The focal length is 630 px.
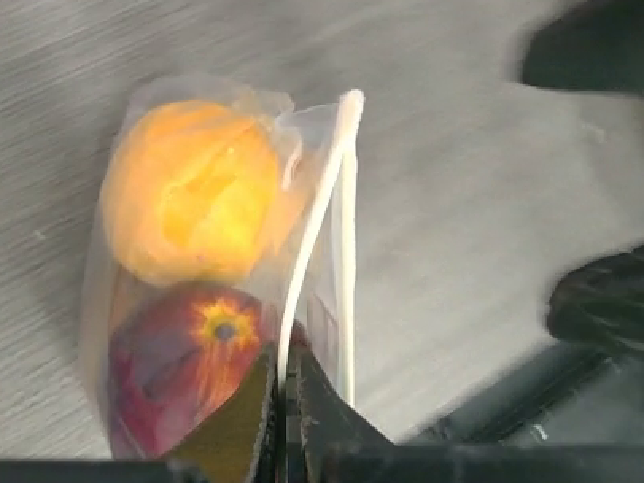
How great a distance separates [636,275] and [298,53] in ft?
0.68

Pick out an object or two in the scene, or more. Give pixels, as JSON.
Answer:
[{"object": "white zip strip", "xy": [345, 218]}]

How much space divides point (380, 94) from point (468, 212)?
7.5 cm

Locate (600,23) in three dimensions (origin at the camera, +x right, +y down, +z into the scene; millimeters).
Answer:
(61, -48, 141)

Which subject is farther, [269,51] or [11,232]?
[269,51]

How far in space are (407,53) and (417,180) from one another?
2.30 inches

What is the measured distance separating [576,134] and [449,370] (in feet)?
0.47

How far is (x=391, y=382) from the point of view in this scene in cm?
31.3

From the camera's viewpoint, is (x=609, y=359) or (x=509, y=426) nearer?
(x=509, y=426)

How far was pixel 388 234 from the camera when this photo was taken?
11.87 inches

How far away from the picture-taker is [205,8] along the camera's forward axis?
0.838ft

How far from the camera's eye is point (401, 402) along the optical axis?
0.32 m

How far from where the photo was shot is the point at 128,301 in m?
0.20

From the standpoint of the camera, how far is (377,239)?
0.30 metres

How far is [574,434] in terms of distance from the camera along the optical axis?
0.37 meters

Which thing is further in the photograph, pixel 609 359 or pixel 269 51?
pixel 609 359

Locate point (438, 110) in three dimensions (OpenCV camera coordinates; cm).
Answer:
(5.5, -6.2, 30.4)

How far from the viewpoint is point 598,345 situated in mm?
104
